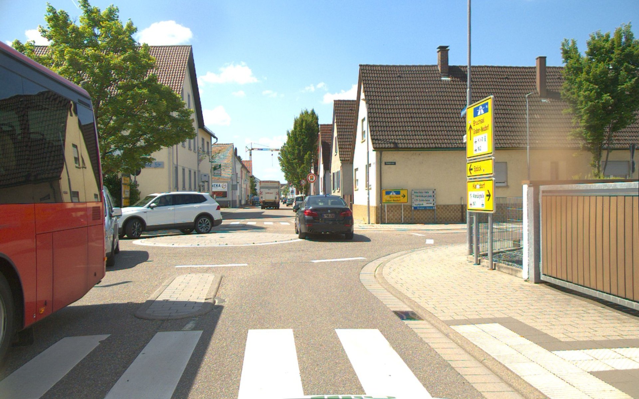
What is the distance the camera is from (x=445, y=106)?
30.6 metres

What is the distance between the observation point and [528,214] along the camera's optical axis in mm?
9478

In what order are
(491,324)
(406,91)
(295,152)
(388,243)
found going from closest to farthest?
(491,324)
(388,243)
(406,91)
(295,152)

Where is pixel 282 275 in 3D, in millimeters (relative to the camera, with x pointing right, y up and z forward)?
(-811, -1456, 10398)

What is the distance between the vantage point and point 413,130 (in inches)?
1154

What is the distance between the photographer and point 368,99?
3055cm

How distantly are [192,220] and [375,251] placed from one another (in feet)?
30.8

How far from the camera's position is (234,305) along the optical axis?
7.45 m

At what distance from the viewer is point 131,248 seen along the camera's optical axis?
52.7 ft

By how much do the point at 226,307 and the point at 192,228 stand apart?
14.4 metres

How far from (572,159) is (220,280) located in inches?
1008

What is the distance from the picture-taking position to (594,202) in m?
7.60

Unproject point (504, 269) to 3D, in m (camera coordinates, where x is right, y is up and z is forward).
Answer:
(3.48, -1.36, 10.42)

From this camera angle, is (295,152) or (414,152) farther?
(295,152)

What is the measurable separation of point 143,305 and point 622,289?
21.2ft

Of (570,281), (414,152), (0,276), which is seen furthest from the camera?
(414,152)

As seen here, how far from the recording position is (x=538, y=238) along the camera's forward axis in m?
9.16

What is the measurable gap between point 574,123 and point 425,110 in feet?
25.4

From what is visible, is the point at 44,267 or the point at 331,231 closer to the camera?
the point at 44,267

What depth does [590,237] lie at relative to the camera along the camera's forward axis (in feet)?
25.3

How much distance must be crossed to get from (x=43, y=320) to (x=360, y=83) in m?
29.0

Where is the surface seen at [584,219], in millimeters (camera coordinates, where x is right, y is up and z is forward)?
(3795, -320, 7857)
